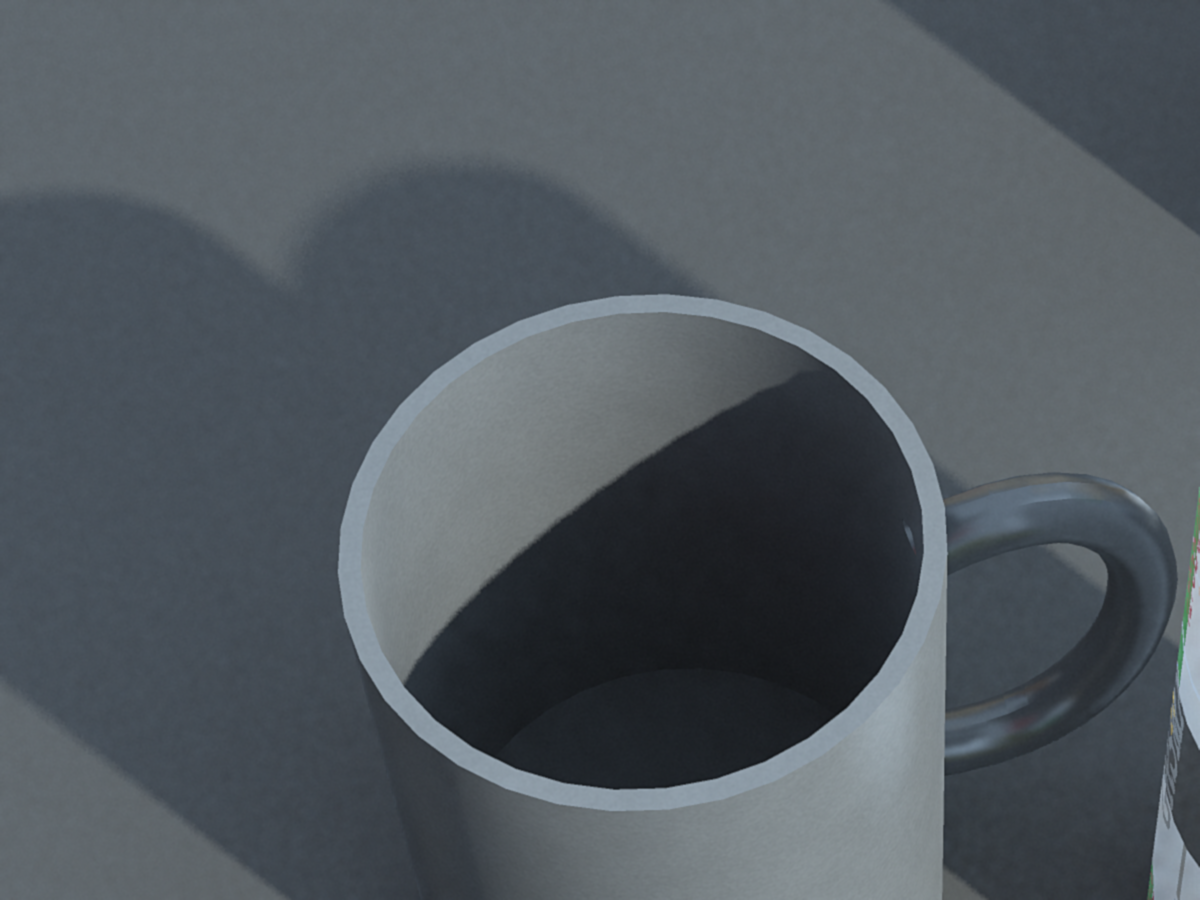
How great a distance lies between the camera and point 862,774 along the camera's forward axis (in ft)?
1.441

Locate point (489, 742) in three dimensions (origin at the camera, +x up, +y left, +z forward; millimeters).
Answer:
(-46, 17, 537)

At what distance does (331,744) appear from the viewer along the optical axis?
0.549 m

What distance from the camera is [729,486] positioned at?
50.0cm

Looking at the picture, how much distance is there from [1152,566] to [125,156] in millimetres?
230

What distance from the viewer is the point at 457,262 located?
602mm

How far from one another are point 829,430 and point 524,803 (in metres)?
0.077

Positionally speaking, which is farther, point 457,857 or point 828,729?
point 457,857

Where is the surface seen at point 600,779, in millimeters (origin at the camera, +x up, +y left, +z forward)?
(-52, 0, 538)

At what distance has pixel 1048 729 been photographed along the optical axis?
0.509 metres

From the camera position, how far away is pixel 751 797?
426mm

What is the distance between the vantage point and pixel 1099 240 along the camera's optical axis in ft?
1.949

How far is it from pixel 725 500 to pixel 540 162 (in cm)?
12.8

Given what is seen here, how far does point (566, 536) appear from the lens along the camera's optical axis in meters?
0.509

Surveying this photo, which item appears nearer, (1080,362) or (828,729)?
(828,729)

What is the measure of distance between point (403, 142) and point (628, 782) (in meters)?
0.142

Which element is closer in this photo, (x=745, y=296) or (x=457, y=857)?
(x=457, y=857)
